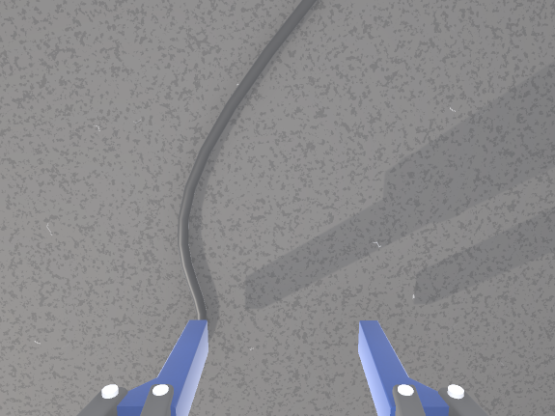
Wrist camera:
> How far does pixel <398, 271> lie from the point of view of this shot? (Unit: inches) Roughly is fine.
The camera is 7 inches from pixel <398, 271>.
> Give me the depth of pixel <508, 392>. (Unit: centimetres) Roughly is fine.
I'd say 20 centimetres.
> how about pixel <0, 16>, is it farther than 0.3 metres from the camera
no
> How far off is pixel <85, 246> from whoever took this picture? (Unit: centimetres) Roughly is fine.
The camera is 18 centimetres from pixel <85, 246>.
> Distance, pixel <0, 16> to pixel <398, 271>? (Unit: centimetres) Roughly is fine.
Roughly 19 centimetres in a straight line.
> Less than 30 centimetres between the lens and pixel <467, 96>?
yes
